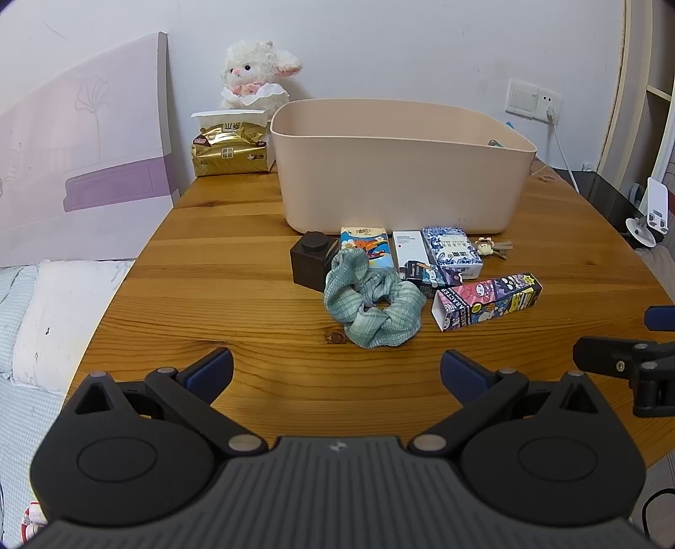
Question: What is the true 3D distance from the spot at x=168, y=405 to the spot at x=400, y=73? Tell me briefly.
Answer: Close to 72.1 centimeters.

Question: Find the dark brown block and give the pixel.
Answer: x=311, y=260

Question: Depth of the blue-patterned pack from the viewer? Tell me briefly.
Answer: The depth is 29.7 centimeters.

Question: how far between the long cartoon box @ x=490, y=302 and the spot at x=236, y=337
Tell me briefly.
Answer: That's roughly 21.4 centimeters.

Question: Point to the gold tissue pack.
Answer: x=230, y=146

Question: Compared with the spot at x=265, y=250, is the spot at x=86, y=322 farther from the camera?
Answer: yes

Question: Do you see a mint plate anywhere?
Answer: no

